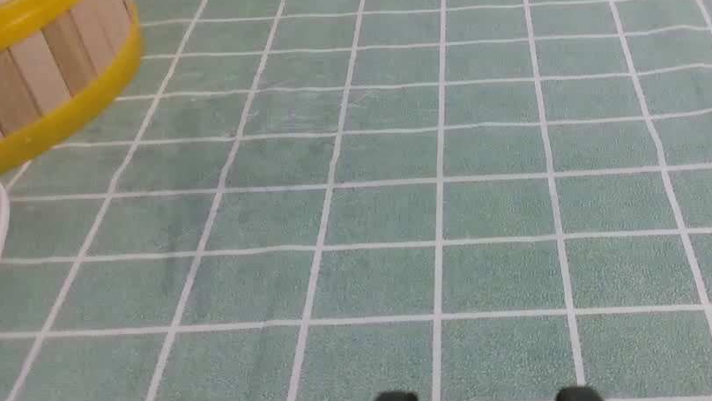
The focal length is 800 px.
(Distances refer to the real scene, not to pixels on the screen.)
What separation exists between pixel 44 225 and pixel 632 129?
262mm

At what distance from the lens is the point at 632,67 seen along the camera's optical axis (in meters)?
0.397

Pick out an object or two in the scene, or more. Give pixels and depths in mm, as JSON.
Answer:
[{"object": "basket", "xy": [5, 78], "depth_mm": 379}]

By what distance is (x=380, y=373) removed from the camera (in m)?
0.273

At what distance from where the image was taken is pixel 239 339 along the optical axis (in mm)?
295

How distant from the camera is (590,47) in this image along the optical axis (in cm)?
41.8

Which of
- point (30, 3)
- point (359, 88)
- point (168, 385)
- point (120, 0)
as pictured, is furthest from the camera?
point (120, 0)

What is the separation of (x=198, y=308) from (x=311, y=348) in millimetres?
51

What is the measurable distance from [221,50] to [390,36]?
3.71 inches

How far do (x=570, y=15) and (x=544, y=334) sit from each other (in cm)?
23.5

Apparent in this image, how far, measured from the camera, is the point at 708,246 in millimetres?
295

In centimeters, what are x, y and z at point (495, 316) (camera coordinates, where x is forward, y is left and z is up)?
(28.5, -5.0, -4.2)

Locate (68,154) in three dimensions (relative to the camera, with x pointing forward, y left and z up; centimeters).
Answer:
(40.2, 13.5, 2.1)

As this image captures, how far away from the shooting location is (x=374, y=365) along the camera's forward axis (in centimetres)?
27.6

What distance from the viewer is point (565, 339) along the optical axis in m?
0.272

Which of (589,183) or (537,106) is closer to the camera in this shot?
(589,183)

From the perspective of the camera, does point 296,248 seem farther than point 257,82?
No

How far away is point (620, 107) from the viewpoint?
1.222 ft
